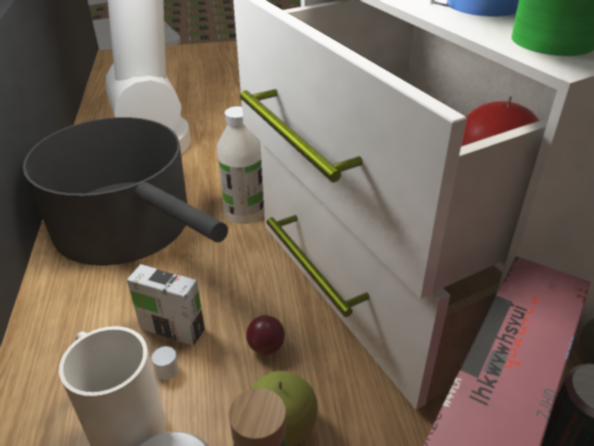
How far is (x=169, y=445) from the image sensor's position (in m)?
0.490

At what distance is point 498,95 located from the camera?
0.610 metres

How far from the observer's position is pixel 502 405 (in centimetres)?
32.1

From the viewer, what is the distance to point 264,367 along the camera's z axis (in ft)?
1.960

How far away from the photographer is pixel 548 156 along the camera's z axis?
39.3 cm

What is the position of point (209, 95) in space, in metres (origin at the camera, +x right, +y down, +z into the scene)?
(-0.180, -0.262, 1.134)

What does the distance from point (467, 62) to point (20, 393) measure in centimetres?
60.6

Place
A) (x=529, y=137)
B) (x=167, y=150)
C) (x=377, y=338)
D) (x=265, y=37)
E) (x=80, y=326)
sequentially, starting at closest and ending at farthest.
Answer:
1. (x=529, y=137)
2. (x=265, y=37)
3. (x=377, y=338)
4. (x=80, y=326)
5. (x=167, y=150)

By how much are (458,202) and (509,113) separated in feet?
0.564

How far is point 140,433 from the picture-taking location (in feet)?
1.623

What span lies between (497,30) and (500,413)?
29.1cm

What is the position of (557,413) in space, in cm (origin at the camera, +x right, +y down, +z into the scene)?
(20.5, 14.9, 43.6)

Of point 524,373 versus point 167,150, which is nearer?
point 524,373

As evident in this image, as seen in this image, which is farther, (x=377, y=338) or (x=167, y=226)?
(x=167, y=226)

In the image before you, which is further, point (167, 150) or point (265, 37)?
point (167, 150)

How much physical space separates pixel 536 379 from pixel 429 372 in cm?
18.5

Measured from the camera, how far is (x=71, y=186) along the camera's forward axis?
825mm

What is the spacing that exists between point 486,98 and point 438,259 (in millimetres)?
291

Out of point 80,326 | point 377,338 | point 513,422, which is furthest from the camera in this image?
point 80,326

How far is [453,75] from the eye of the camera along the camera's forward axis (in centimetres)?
66.3

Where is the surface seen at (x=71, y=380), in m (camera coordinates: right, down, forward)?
(-0.198, 0.138, 0.486)

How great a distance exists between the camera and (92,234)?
0.694 metres

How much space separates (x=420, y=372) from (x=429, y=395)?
0.049m
